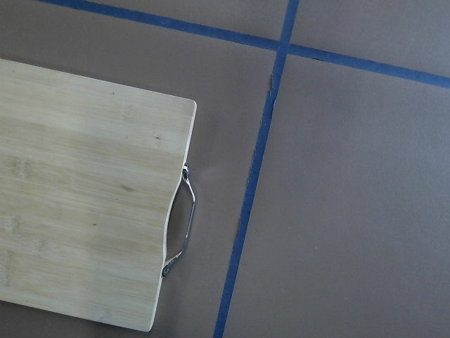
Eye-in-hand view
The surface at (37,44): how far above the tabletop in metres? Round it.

Approximately 0.00 meters.

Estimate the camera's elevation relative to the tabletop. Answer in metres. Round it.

Approximately 0.34 meters.

